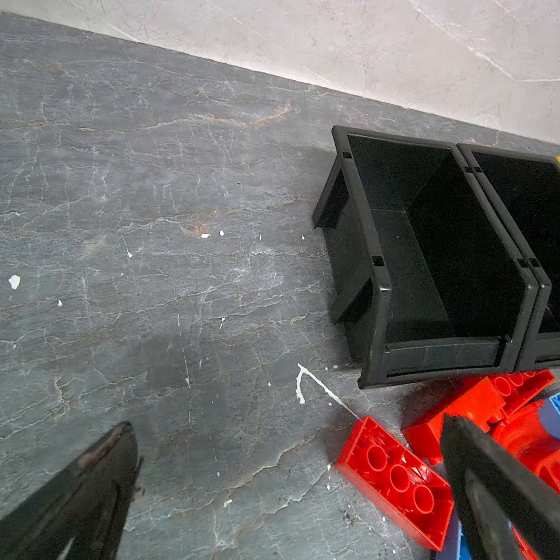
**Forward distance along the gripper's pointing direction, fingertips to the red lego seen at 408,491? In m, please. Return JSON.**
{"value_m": 0.049}

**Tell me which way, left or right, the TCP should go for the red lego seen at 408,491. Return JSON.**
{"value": "right"}

